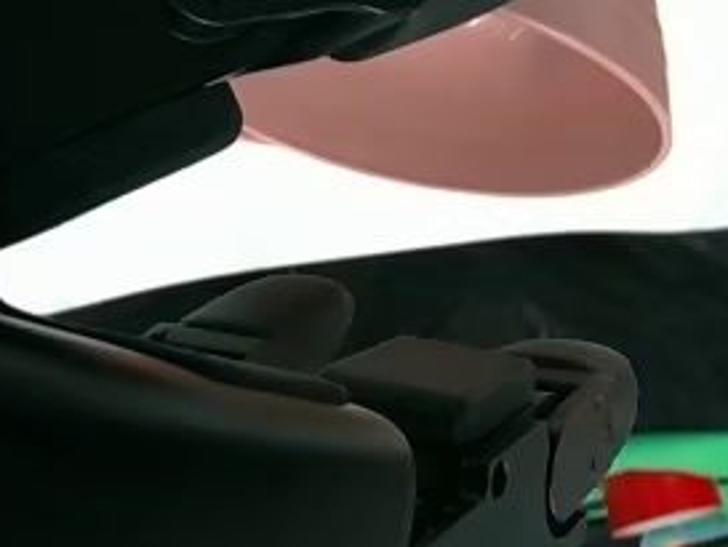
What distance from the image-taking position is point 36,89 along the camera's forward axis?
8.2 centimetres

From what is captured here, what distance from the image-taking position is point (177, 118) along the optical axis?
91 millimetres

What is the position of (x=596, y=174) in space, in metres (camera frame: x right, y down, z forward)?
(0.059, -0.025, 0.265)

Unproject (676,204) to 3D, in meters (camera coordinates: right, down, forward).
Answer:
(0.172, -0.038, 0.567)

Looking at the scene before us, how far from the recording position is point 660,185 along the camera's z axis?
53.8 cm

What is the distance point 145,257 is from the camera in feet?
1.678

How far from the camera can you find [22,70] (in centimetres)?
8.1

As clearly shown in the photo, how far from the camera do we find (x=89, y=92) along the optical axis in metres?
0.085

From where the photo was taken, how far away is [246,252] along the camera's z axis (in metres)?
0.528

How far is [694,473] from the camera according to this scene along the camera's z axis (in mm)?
857

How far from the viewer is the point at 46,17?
0.082 metres
